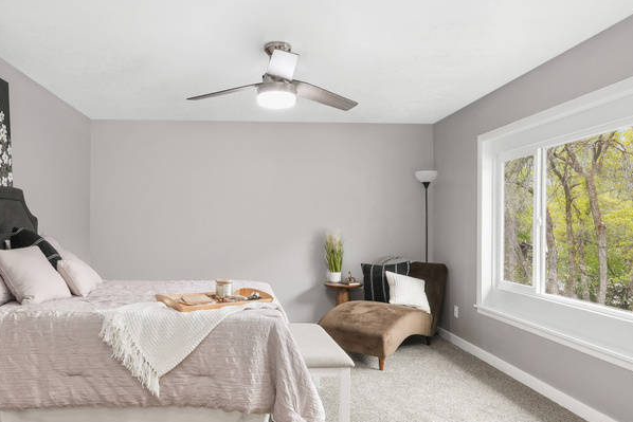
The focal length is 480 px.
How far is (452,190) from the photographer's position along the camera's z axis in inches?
203

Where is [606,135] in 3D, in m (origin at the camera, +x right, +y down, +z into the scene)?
(1.92, -0.50, 3.52)

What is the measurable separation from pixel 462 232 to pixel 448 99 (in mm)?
1298

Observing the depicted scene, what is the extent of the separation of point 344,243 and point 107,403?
141 inches

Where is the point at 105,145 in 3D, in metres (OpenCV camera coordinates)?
(-2.31, -0.71, 4.99)

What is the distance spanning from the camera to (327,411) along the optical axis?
10.0ft

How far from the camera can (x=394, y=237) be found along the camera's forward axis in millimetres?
5563

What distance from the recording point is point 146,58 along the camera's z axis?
3.26 metres

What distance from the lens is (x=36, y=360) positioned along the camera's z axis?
2133 millimetres

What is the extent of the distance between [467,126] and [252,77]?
2.25 m

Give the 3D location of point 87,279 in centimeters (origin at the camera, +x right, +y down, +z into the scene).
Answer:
(-154, 46, 303)

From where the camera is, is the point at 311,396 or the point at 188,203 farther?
the point at 188,203

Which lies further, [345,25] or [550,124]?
[550,124]

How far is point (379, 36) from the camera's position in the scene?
302cm

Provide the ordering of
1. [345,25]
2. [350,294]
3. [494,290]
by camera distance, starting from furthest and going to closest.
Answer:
[350,294], [494,290], [345,25]

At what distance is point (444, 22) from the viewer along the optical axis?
9.40ft

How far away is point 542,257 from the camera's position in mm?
4120

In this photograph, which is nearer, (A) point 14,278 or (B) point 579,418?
(A) point 14,278

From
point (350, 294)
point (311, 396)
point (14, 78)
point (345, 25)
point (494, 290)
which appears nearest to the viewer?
point (311, 396)

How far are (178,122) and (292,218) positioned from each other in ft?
5.42

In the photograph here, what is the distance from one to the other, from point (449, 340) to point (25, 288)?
160 inches

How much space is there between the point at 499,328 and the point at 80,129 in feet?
14.2

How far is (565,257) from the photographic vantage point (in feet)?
12.8
